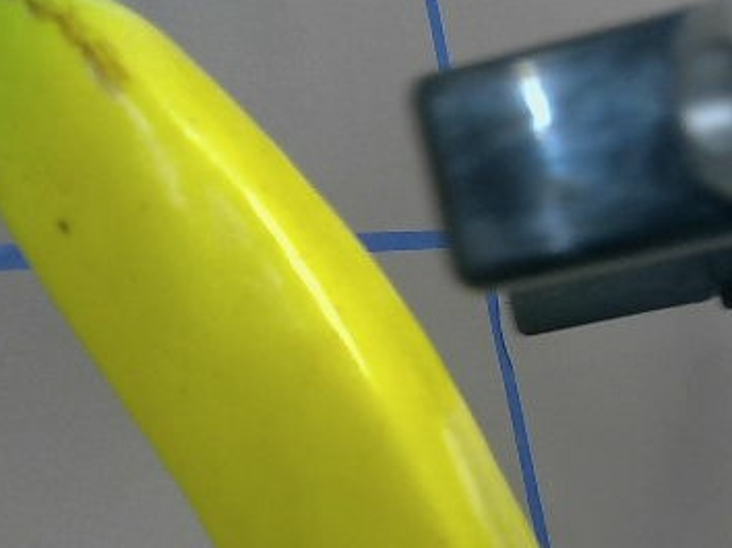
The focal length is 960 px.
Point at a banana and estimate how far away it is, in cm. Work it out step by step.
Pixel: (242, 323)
Edges: (163, 454), (408, 313)
Span in pixels = √((408 − 163)² + (454 − 313)²) = 283 px
Real span ≈ 3.4 cm
Distance from the camera = focal length × real span ÷ span in pixels = 960 × 3.4 ÷ 283 = 11.5 cm
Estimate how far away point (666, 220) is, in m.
0.110
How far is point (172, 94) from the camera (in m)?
0.117
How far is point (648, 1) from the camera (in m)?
0.726
